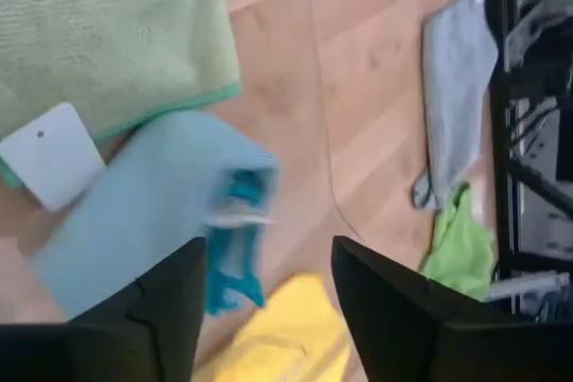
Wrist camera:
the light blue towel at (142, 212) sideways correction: Left by 5.5 centimetres.
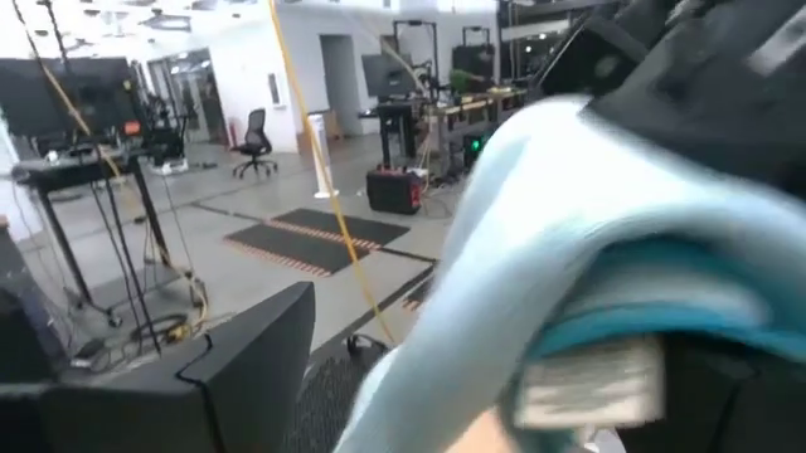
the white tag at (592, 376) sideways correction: Right by 2.6 centimetres.
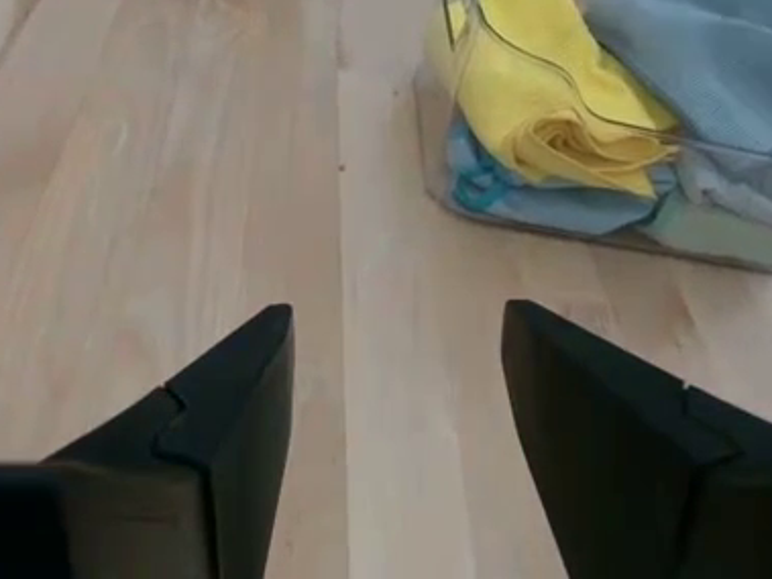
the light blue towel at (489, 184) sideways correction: Right by 7.1 centimetres.
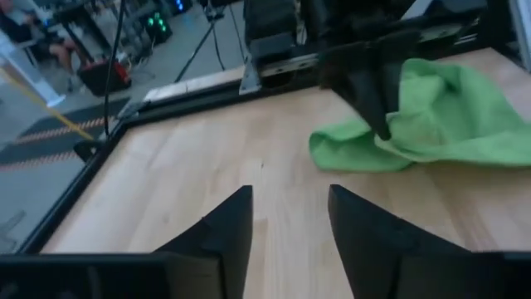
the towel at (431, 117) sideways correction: Right by 19.1 centimetres.
